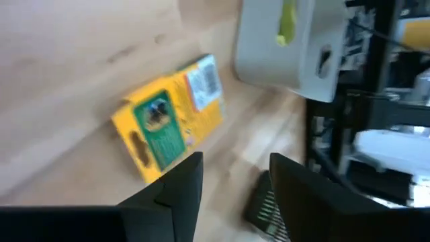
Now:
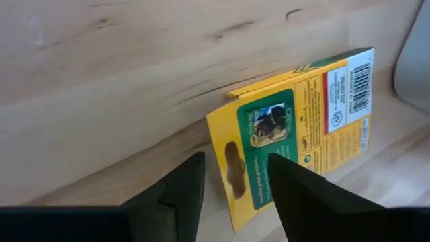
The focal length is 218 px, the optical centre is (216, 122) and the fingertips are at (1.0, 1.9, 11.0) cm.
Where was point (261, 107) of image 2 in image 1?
[147, 104]
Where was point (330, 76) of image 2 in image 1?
[188, 76]
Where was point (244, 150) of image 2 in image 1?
[144, 135]
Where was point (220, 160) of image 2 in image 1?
[128, 145]
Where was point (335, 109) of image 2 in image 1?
[199, 96]
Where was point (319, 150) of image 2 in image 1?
[194, 124]
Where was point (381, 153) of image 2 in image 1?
[239, 117]
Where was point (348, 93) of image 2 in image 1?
[204, 84]
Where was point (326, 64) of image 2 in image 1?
[184, 68]
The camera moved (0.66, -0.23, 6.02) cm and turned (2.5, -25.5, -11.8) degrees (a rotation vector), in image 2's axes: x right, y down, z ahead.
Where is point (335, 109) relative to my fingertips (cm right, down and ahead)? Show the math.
Match in image 1: (199, 96)
Lens distortion: small
Corrected for the turn = (199, 96) rotated by (-2.5, 25.5, 11.8) degrees = (304, 112)
Disparity in x = 304 − 335 = -31 px
Pixels from centre = 304 − 216 = 88 px
Depth = (focal length × move right − pixels from centre × move ahead) ÷ disparity = (218 × 0.66 − 88 × 6.02) ÷ (-31) = (143.88 − 529.76) ÷ (-31) = -385.88 ÷ (-31) = 12.4 cm
Right of the camera = (x − centre x) × depth ÷ focal length = (335 − 216) × 12.4 ÷ 218 = 6.8 cm
Down from the camera = (y − centre y) × depth ÷ focal length = (109 − 122) × 12.4 ÷ 218 = -0.7 cm
Offset = (right, down, depth) − fingertips = (6.8, -0.7, 12.4) − (1.0, 1.9, 11.0) = (5.8, -2.6, 1.4) cm
Between the fingers? no
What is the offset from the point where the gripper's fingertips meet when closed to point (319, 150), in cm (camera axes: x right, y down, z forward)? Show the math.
Match in image 1: (194, 124)
Lens distortion: small
Corrected for the turn = (194, 124) rotated by (-2.5, 25.5, 11.8) degrees = (293, 140)
Disparity in x = 293 − 319 = -26 px
Pixels from centre = 293 − 216 = 77 px
Depth = (focal length × move right − pixels from centre × move ahead) ÷ disparity = (218 × 0.66 − 77 × 6.02) ÷ (-26) = (143.88 − 463.54) ÷ (-26) = -319.66 ÷ (-26) = 12.3 cm
Right of the camera = (x − centre x) × depth ÷ focal length = (319 − 216) × 12.3 ÷ 218 = 5.8 cm
Down from the camera = (y − centre y) × depth ÷ focal length = (150 − 122) × 12.3 ÷ 218 = 1.6 cm
Offset = (right, down, depth) − fingertips = (5.8, 1.6, 12.3) − (1.0, 1.9, 11.0) = (4.8, -0.3, 1.3) cm
Between the fingers? maybe
